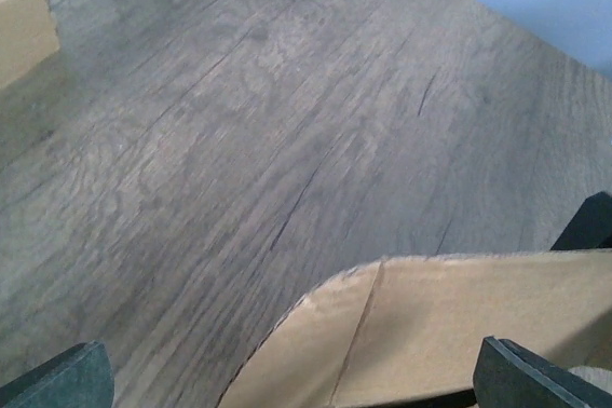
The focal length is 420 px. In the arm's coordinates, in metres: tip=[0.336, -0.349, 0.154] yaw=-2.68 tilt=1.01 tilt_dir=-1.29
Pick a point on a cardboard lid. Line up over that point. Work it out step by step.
Cardboard lid: at (391, 330)
Going straight down, the gripper lands at: (285, 374)
Gap right in the picture ≈ 0.026 m
Gap up in the picture ≈ 0.010 m
Picture right, in the arm's axes = (cos(yaw), sin(yaw)) = (cos(-2.68), sin(-2.68)) = (-0.895, -0.445)
Picture up, in the arm's axes = (-sin(yaw), cos(yaw)) = (0.445, -0.895)
Move = gap right × picture right + gap up × picture up = 0.026 × (-0.895, -0.445) + 0.010 × (0.445, -0.895) = (-0.019, -0.021) m
Target = tip + move = (0.336, -0.349) + (-0.019, -0.021) = (0.317, -0.370) m
Distance to move = √((-0.019)² + (-0.021)²) = 0.028 m
Lined up to begin with (within 0.02 m)? 0.028 ≥ 0.02, so no
